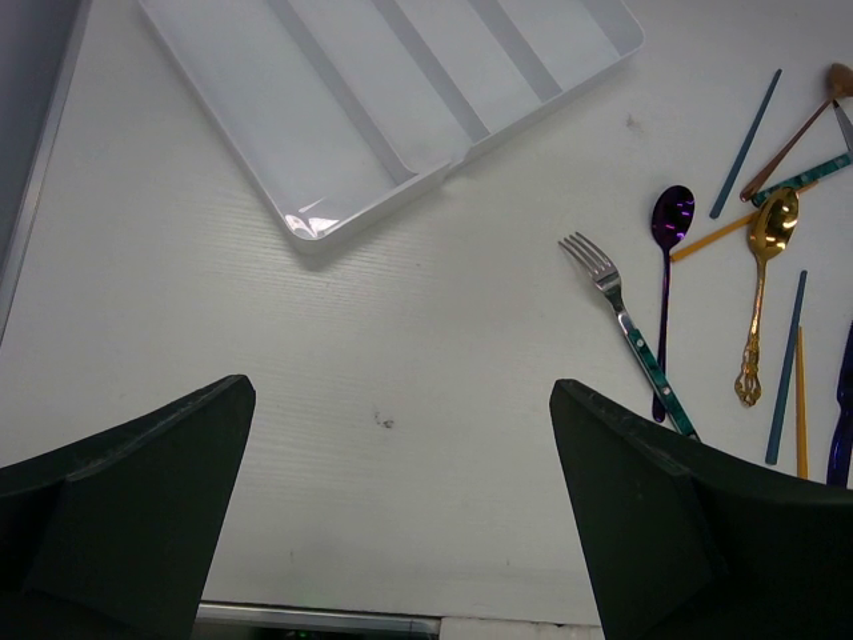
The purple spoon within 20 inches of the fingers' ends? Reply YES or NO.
YES.
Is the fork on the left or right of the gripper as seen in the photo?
Right.
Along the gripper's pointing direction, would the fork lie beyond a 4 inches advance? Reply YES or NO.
YES.
